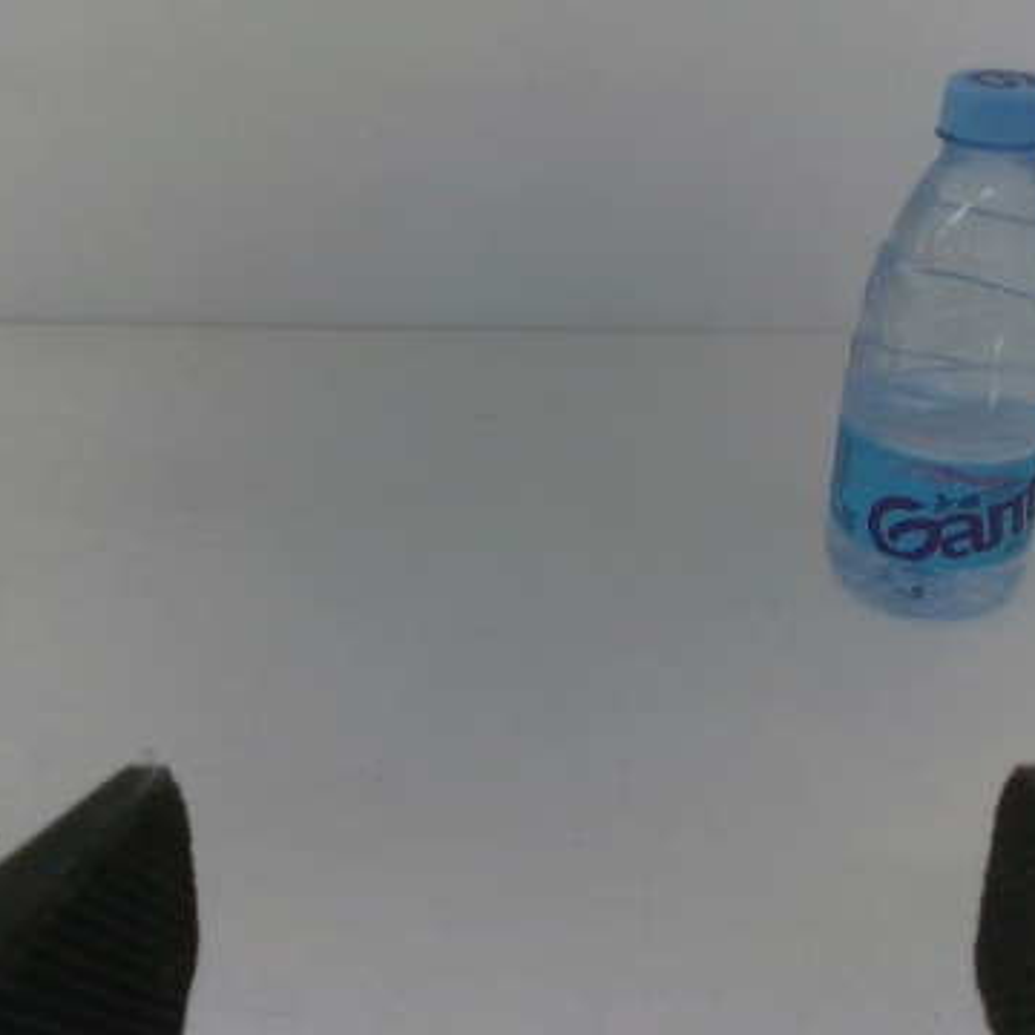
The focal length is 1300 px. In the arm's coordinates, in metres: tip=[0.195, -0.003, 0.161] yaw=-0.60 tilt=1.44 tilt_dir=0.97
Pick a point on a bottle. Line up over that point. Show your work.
Bottle: pixel (958, 369)
Where the gripper would land: below the image
Gap right in the image ≈ 0.123 m
Gap up in the image ≈ 0.276 m
Image right, in the arm's axes = (cos(yaw), sin(yaw)) = (cos(-0.60), sin(-0.60)) = (0.825, -0.565)
Image up, in the arm's axes = (-sin(yaw), cos(yaw)) = (0.565, 0.825)
Move = gap right × image right + gap up × image up = 0.123 × (0.825, -0.565) + 0.276 × (0.565, 0.825) = (0.257, 0.158) m
New position = tip + move = (0.195, -0.003) + (0.257, 0.158) = (0.452, 0.155) m
Distance to move = √(0.257² + 0.158²) = 0.302 m
Lined up to begin with (within 0.02 m)? 0.302 ≥ 0.02, so no
